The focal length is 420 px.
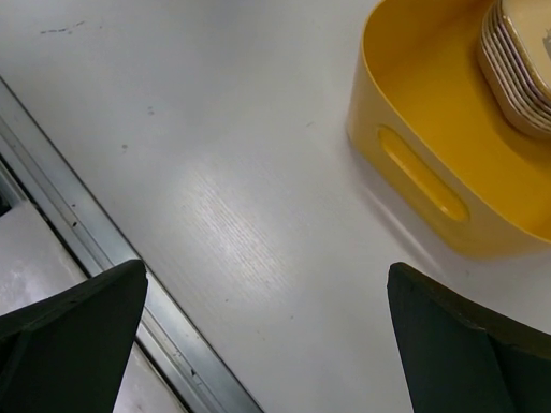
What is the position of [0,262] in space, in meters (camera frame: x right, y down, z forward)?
(-0.215, 0.044, 0.328)

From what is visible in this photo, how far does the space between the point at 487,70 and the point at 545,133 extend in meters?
0.075

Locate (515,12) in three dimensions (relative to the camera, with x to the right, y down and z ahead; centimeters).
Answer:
(19.5, -15.9, 34.2)

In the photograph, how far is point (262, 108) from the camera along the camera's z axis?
38.3cm

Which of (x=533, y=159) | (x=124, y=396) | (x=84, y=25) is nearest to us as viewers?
(x=124, y=396)

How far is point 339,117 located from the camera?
1.256 feet

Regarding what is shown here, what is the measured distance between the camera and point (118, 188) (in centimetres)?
35.6

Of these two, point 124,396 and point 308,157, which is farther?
point 308,157

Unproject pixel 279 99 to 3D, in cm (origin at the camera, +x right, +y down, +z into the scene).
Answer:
(0.4, -9.8, 38.7)

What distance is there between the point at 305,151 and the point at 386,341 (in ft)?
0.562

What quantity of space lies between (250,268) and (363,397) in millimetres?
131

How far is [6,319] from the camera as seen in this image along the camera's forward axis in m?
0.092

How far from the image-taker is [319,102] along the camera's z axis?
38.7 cm

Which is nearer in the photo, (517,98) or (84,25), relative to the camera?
(517,98)

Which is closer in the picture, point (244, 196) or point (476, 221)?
point (476, 221)

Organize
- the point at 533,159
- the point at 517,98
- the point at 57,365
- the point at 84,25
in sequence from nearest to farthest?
the point at 57,365 → the point at 517,98 → the point at 533,159 → the point at 84,25

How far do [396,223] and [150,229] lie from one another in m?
0.205

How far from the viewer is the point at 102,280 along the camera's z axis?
0.391 feet

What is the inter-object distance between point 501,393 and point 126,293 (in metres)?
0.105

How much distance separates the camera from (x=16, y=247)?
1.088 ft

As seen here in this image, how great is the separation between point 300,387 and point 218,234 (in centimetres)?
13.6

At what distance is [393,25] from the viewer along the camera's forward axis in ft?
1.030

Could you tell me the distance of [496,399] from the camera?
0.073 meters
